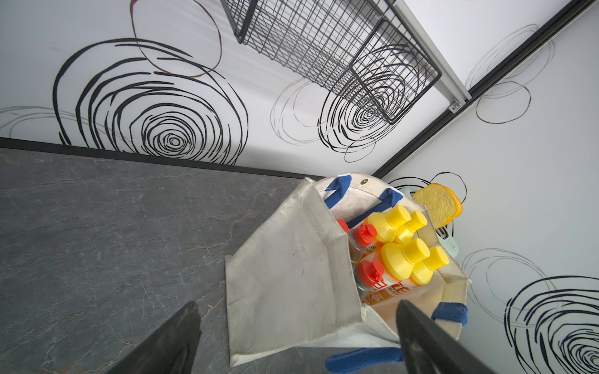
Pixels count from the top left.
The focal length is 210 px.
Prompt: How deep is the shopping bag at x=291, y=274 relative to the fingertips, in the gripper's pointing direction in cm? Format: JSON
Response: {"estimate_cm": 11.8}

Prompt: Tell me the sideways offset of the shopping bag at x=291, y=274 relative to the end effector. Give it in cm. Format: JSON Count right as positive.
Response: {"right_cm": -0.6}

